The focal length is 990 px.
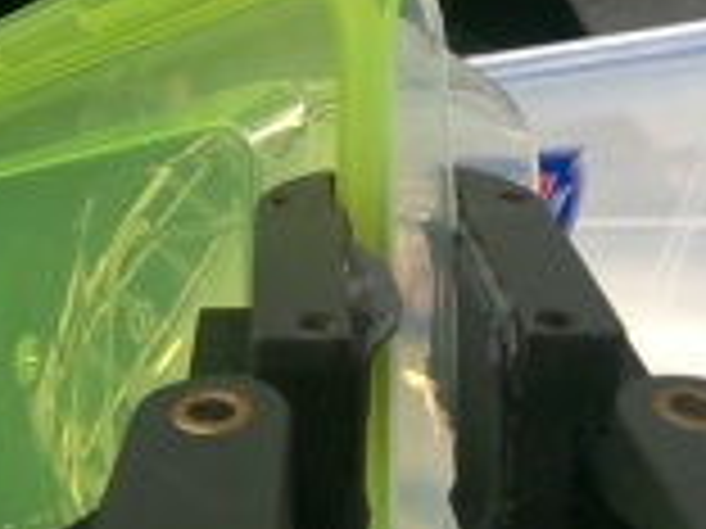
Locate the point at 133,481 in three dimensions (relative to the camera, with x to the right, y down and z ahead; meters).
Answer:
(-0.014, 0.014, 0.064)

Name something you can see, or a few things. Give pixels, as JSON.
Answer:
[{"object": "lime-green lid", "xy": [97, 269]}]

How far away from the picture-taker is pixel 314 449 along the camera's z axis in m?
0.079

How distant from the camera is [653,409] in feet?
0.237

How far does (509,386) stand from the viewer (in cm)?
8.0

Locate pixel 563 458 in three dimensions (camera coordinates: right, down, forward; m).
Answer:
(0.017, 0.015, 0.080)

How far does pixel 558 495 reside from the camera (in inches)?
3.18

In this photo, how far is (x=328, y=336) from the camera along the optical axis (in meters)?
0.078

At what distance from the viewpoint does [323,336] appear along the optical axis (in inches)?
3.06

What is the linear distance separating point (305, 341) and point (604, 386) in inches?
0.93

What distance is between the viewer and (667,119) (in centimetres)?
21.4

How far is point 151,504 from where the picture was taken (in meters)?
0.062
